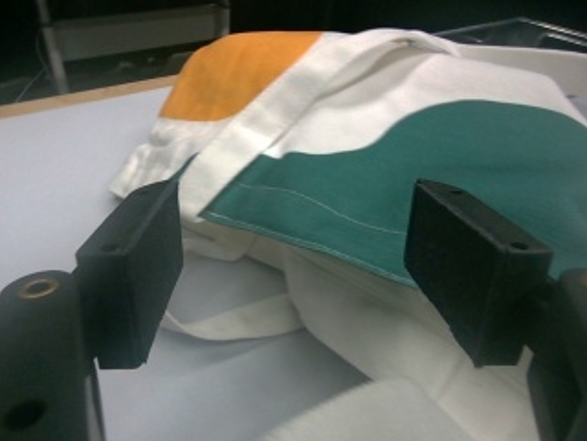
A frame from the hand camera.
Operator: i need the depth for pixel (367, 410)
Robot: 3.5 inches
Operator: Estimate the camera's range to pixel (112, 414).
Robot: 6.7 inches
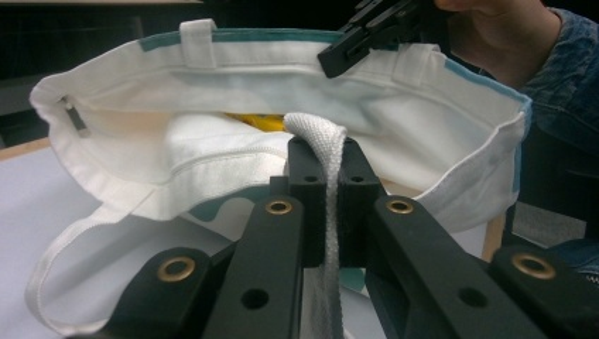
Operator: i need the depth for pixel (281, 242)
Robot: 2.6 inches
Operator: Estimate the camera's range to pixel (325, 222).
Robot: 3.6 inches
